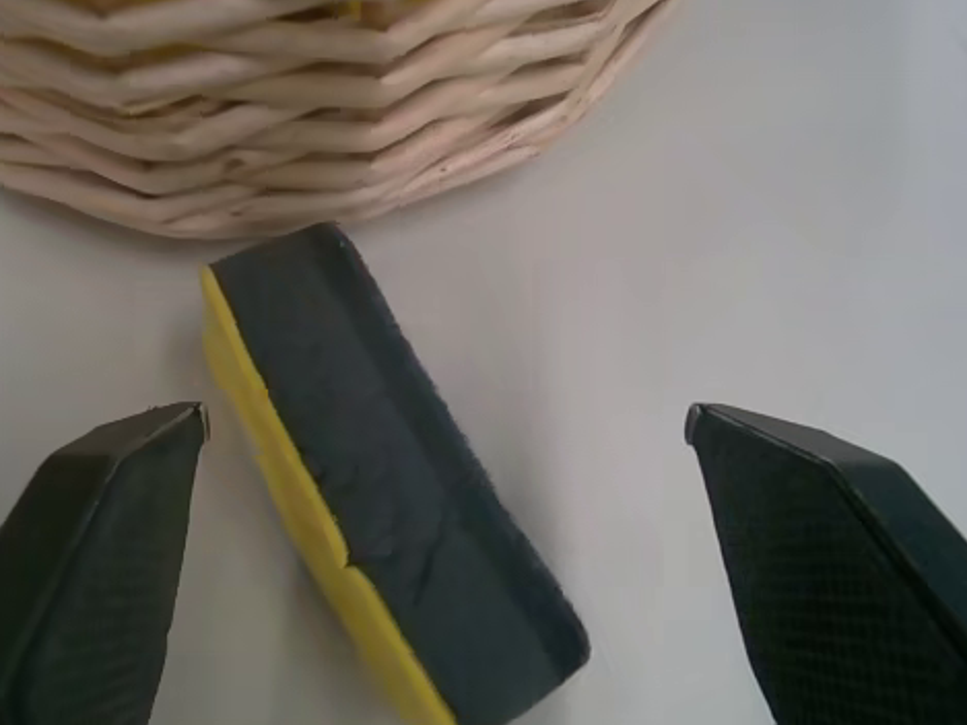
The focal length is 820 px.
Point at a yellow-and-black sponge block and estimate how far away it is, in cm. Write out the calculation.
Pixel: (382, 487)
Endpoints: (238, 253), (517, 715)
Span in the image = sqrt((517 - 238)^2 + (715 - 253)^2) = 540 px
Real span: about 7.5 cm
Depth = focal length * real span / span in the image = 820 * 7.5 / 540 = 11.4 cm
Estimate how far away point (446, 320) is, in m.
0.155
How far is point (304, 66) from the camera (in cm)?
10.9
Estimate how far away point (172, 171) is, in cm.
12.5
